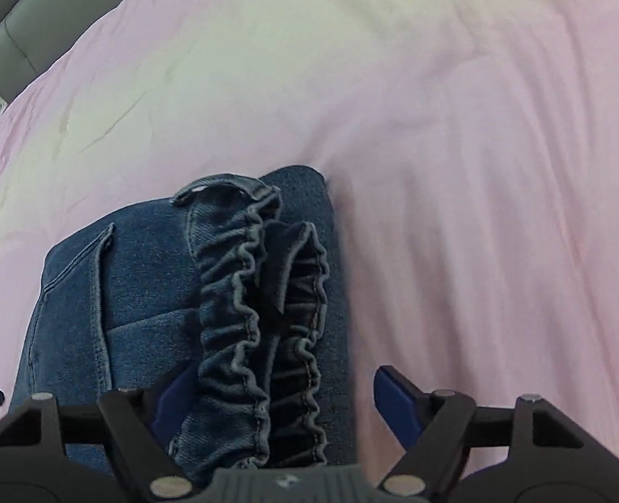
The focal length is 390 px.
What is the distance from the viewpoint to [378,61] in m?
0.236

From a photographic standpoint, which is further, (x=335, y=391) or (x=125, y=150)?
(x=125, y=150)

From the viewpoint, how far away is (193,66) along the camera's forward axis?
1.142 feet

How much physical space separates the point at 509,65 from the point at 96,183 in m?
0.372

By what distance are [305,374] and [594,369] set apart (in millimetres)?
113

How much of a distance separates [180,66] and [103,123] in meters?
0.127

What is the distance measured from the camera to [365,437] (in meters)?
0.137

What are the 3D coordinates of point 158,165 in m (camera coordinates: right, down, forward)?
(-0.125, -0.074, 0.305)

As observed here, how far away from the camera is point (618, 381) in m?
0.108

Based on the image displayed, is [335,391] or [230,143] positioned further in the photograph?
[230,143]

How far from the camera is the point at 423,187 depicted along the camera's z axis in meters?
0.185

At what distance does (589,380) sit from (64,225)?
1.459ft

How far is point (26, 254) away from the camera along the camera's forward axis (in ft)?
1.295

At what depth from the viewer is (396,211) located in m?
0.187

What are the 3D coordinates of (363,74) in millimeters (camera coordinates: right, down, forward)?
(36, -115, 236)

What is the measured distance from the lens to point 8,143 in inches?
25.02

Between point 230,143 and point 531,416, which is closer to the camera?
point 531,416
